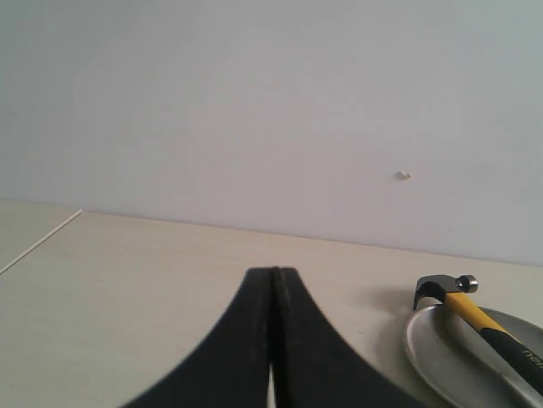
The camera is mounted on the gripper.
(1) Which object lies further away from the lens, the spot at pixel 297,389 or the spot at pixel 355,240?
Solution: The spot at pixel 355,240.
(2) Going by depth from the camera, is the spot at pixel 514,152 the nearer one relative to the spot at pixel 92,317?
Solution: Nope.
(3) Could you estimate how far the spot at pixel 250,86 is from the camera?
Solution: 62.5 cm.
